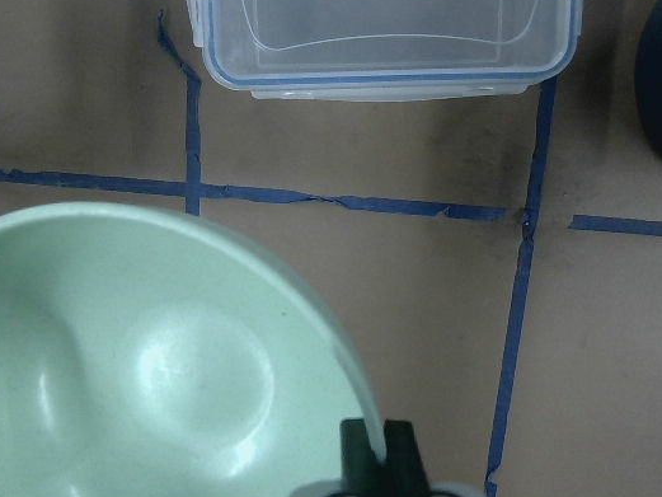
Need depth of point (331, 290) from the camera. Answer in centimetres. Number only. 42.1
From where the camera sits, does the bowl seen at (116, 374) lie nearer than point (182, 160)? yes
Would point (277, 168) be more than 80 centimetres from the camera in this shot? no
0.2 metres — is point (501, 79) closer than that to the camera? no
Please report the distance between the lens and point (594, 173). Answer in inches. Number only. 15.5
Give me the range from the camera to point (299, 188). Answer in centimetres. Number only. 40.9
